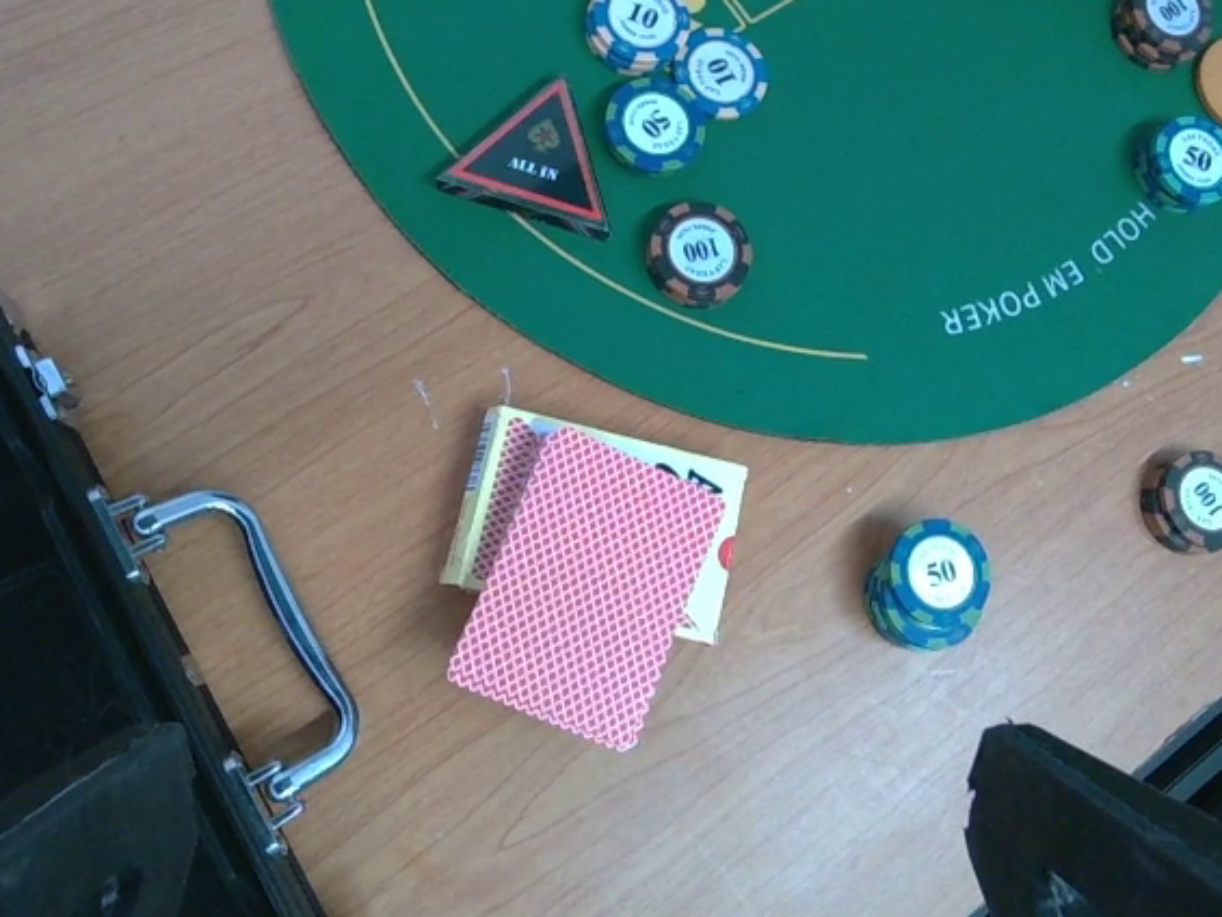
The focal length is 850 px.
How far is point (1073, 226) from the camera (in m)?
0.362
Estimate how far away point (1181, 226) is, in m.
0.370
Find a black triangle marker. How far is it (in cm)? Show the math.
Location: (533, 169)
Edge pixels: (498, 128), (590, 237)
Apparent size = sqrt((590 - 498)^2 + (237 - 128)^2) = 143 px
True size ≈ 5.4 cm
Depth = focal length * true size / apparent size = 850 * 5.4 / 143 = 32.1 cm
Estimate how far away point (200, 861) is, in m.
0.256
